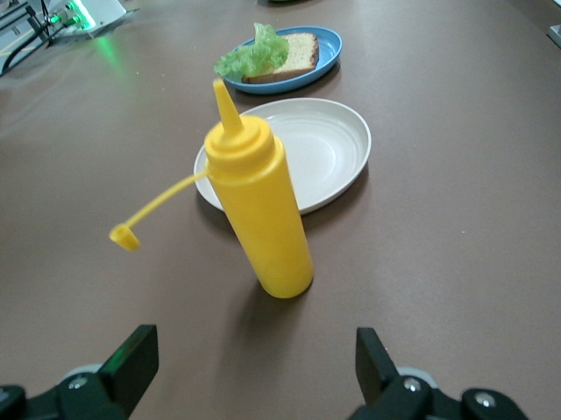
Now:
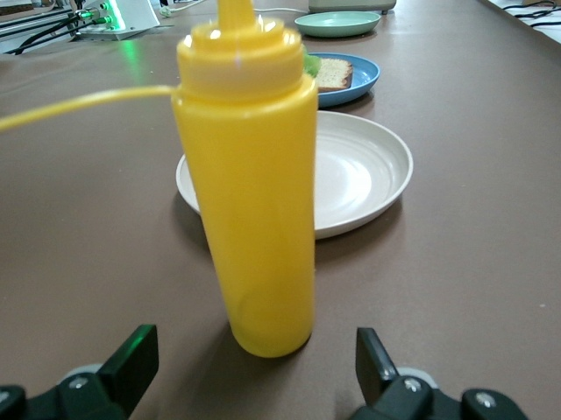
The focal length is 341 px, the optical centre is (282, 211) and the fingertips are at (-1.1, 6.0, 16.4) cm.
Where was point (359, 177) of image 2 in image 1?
[333, 151]
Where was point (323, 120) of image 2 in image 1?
[299, 105]
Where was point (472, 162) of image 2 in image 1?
[422, 121]
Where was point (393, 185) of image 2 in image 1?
[359, 156]
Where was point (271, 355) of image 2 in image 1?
[289, 296]
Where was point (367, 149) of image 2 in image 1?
[337, 126]
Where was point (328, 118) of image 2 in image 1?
[302, 105]
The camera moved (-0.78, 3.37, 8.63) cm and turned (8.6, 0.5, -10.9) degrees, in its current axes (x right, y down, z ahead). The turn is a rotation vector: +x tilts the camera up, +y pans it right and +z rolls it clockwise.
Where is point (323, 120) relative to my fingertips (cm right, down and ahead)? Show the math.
Match in image 1: (299, 105)
Lens distortion: small
Corrected for the turn = (299, 105) rotated by (-8.6, -0.5, 10.9) degrees = (310, 163)
Parallax in y = 163 - 120 = 43 px
Pixels from centre = 163 - 211 = -48 px
Depth = (focal length × move down - pixels from centre × move ahead) / parallax = (341 × 3.37 - (-48) × 8.63) / 43 = (1149.17 - (-414.24)) / 43 = 1563.41 / 43 = 36.4 cm
Right of the camera = (x - centre x) × depth / focal length = (323 - 282) × 36.4 / 341 = 4.4 cm
Down from the camera = (y - centre y) × depth / focal length = (120 - 211) × 36.4 / 341 = -9.7 cm
From the fingertips = (right, down, depth) - fingertips = (4.4, -9.7, 36.4) - (-1.1, 6.0, 16.4) = (5.5, -15.7, 20.0) cm
Between the fingers? no
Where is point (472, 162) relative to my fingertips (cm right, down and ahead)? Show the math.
Match in image 1: (422, 121)
Lens distortion: small
Corrected for the turn = (422, 121) rotated by (-8.6, -0.5, 10.9) degrees = (425, 201)
Parallax in x = 425 - 472 = -47 px
Pixels from centre = 425 - 282 = 143 px
Depth = (focal length × move right - pixels from centre × move ahead) / parallax = (341 × (-0.78) - 143 × 8.63) / (-47) = (-265.98 - 1234.09) / (-47) = -1500.07 / (-47) = 31.9 cm
Right of the camera ≈ 18.0 cm
Down from the camera ≈ -4.7 cm
From the fingertips = (right, down, depth) - fingertips = (18.0, -4.7, 31.9) - (-1.1, 6.0, 16.4) = (19.1, -10.7, 15.5) cm
Between the fingers? no
